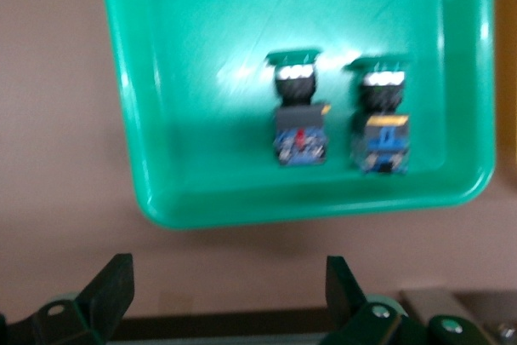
The z-distance from the camera to the green tray seen at (200, 8) is 242 millimetres.
Seen from the wrist camera, the green tray seen at (200, 8) is offset from the fingertips by 28 millimetres left.
The gripper-frame vertical offset from the gripper line to the green tray seen at (200, 8) comes out to 149 millimetres up.
